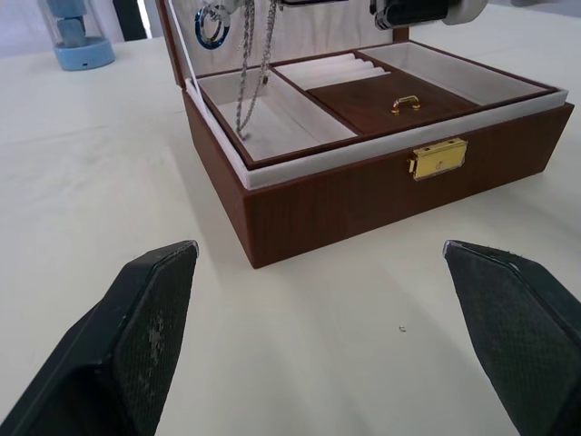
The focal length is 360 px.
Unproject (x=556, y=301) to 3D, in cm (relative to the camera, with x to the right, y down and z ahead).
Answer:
(4.7, 1.5, 6.3)

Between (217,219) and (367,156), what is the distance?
0.342ft

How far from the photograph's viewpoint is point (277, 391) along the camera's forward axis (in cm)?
14.4

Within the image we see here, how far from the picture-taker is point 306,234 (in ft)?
0.64

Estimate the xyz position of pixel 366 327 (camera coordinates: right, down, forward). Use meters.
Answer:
(0.034, 0.051, 0.165)

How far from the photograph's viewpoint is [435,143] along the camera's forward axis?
199 mm

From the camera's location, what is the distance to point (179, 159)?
302 millimetres

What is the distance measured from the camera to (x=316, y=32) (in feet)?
1.08

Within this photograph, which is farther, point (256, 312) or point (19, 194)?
point (19, 194)

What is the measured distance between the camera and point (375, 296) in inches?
7.08

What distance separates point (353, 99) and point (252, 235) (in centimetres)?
11.5

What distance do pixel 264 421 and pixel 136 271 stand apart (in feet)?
0.31

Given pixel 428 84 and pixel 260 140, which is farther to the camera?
pixel 260 140

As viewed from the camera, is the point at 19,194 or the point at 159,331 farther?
the point at 19,194

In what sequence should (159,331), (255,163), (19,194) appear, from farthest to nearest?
1. (19,194)
2. (255,163)
3. (159,331)

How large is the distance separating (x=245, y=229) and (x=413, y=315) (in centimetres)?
9.2

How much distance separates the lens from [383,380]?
145 mm

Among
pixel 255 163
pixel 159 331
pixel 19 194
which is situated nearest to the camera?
pixel 159 331

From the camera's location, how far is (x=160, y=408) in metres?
0.07

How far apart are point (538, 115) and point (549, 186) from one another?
5.4 centimetres

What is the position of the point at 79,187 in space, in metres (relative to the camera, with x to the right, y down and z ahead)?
(-0.167, -0.023, 0.278)

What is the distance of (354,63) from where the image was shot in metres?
0.30

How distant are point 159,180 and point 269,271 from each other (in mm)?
135
